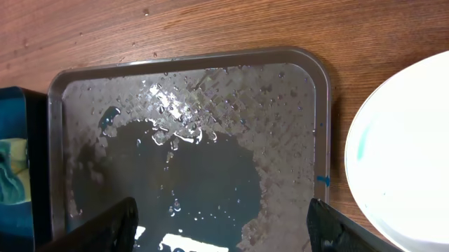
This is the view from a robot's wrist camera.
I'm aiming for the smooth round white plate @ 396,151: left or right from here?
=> right
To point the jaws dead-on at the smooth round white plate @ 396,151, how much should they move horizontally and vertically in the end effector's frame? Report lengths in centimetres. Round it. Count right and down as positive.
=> (16, 4)
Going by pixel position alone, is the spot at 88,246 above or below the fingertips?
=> below
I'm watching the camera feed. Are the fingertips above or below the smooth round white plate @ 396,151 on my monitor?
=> below
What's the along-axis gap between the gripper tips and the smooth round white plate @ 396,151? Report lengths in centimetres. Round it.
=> 11
